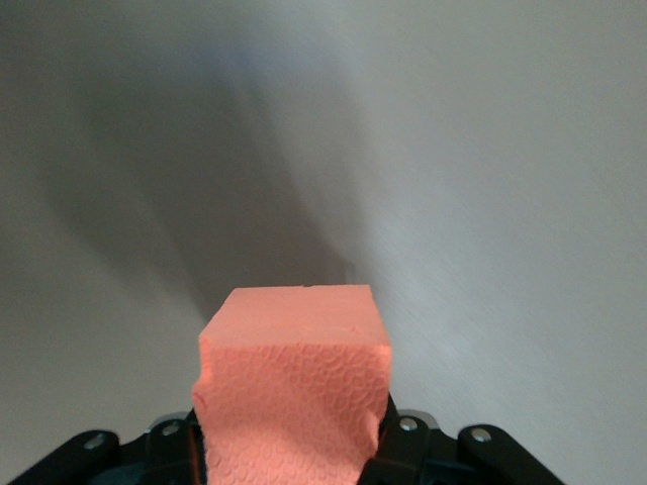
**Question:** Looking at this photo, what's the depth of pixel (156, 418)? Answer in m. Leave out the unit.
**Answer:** 0.211

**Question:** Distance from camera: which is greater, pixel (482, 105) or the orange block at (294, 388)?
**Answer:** pixel (482, 105)

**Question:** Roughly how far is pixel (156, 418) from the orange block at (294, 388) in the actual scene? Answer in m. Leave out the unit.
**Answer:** 0.136

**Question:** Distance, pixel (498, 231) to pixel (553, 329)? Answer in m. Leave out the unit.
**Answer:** 0.060

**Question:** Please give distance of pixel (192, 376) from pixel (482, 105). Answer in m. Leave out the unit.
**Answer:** 0.201

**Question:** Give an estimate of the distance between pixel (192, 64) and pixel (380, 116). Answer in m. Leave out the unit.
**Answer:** 0.092

